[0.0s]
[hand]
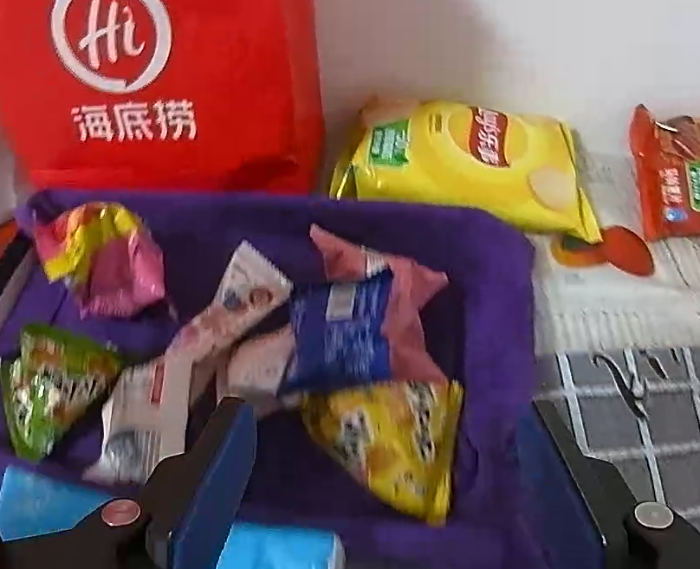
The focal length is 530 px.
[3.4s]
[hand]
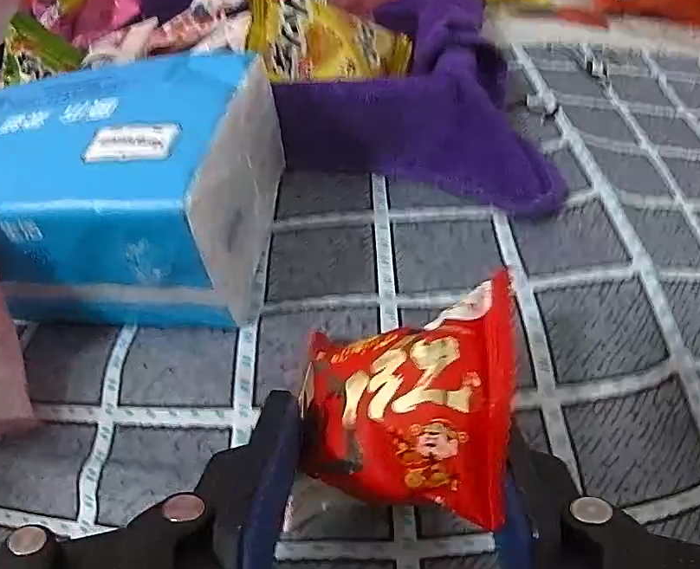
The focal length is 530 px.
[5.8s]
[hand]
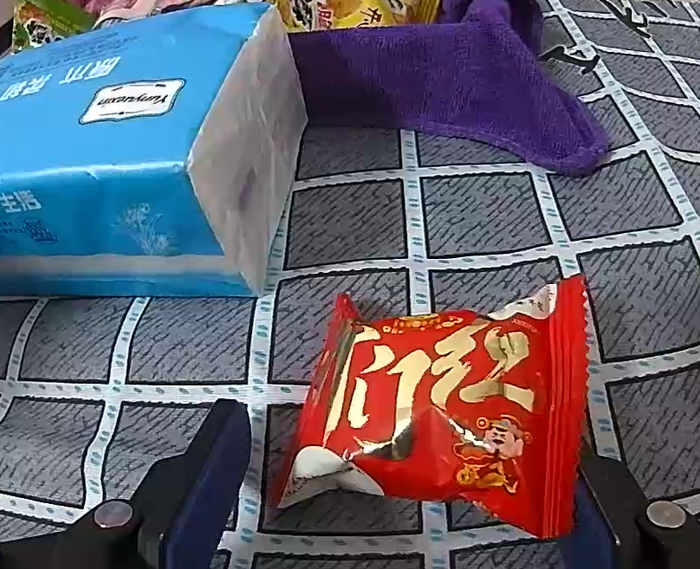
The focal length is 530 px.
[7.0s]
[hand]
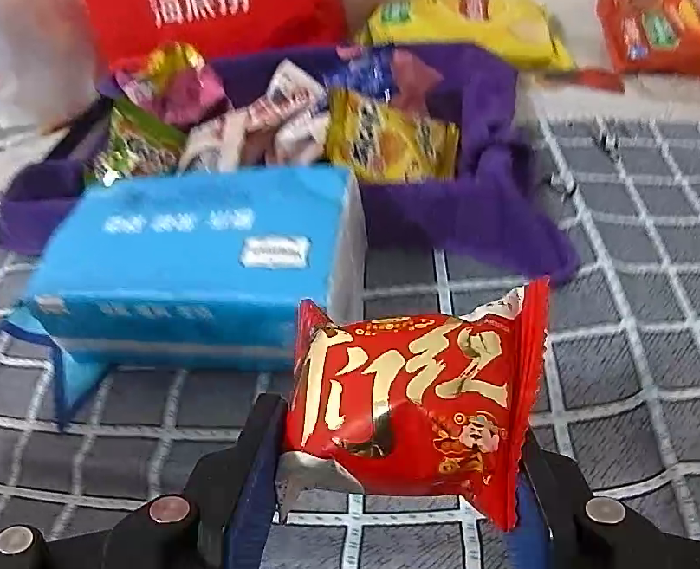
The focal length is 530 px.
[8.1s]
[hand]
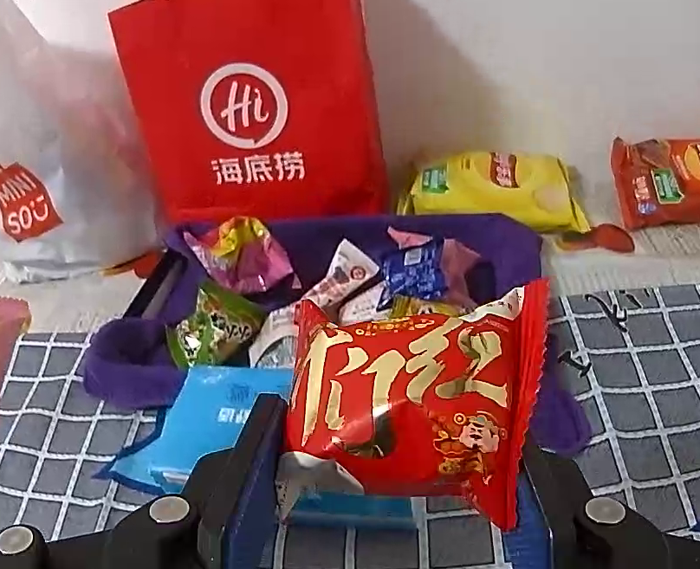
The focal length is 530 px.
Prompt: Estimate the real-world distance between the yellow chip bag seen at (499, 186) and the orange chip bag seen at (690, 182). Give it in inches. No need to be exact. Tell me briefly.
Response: Around 9 in.

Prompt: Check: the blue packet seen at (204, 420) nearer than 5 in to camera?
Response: no

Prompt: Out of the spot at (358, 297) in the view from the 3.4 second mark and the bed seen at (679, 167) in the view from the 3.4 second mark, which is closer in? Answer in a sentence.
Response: I'd say the spot at (358, 297) in the view from the 3.4 second mark.

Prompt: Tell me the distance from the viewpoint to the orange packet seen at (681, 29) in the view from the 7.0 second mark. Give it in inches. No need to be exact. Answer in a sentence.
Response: It's roughly 15 in from the lens.

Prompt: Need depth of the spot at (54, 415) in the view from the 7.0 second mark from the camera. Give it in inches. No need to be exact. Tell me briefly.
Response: Close to 9 in.

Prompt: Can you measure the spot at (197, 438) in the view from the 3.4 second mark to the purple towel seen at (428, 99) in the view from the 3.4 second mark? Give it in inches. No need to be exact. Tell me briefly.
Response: Looks like 5 in.

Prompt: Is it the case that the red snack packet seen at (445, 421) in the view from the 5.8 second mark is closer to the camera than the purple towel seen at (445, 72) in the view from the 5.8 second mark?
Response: yes

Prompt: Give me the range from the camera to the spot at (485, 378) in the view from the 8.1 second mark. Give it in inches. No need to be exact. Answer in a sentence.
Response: Its depth is about 4 in.

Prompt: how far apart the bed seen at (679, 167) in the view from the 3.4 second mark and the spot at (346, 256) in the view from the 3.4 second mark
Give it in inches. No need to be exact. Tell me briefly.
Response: About 6 in, straight-line.

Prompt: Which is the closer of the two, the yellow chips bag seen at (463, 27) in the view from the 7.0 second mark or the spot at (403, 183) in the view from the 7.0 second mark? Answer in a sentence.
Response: The spot at (403, 183) in the view from the 7.0 second mark is in front.

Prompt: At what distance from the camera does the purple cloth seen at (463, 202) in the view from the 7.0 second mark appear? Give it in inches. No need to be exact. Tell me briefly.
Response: Approximately 10 in.

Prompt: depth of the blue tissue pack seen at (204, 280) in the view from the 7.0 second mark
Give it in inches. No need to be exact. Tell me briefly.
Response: 8 in from the camera.

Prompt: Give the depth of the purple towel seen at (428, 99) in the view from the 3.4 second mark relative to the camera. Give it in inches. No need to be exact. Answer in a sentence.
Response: The purple towel seen at (428, 99) in the view from the 3.4 second mark sits about 7 in away.

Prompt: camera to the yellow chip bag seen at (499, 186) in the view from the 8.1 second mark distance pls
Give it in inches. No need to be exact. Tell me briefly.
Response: Looks like 20 in.

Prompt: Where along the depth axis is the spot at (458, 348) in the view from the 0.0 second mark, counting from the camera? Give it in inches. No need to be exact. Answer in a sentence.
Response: It's roughly 11 in from the lens.

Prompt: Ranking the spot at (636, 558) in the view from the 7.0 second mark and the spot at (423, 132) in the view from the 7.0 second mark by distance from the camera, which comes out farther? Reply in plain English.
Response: The spot at (423, 132) in the view from the 7.0 second mark.

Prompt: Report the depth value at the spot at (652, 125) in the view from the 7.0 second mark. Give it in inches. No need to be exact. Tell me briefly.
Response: Roughly 13 in from the viewpoint.

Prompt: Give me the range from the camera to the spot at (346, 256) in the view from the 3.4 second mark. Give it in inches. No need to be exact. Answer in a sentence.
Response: The depth is 7 in.

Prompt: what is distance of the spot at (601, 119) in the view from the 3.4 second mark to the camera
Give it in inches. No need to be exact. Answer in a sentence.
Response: The camera is 9 in from the spot at (601, 119) in the view from the 3.4 second mark.

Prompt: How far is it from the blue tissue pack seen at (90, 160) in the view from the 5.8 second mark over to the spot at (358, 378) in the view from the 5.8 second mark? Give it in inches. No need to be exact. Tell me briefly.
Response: ~3 in

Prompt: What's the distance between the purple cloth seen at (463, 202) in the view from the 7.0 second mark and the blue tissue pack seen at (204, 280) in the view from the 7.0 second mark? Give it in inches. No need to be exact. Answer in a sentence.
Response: They're about 5 in apart.

